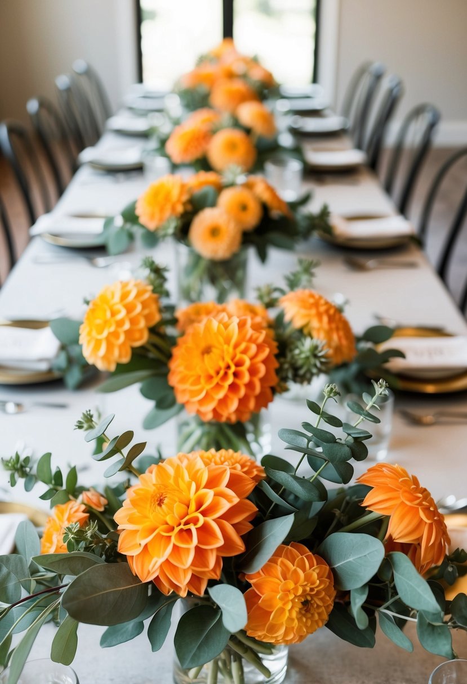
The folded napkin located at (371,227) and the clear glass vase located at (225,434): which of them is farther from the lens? folded napkin
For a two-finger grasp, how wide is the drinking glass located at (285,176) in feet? 0.3
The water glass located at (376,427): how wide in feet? 0.2
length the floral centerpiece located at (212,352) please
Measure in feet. 1.4
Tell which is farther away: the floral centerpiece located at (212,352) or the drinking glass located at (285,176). drinking glass
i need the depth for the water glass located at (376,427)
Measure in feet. 5.4
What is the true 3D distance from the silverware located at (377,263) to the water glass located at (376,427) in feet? 2.3
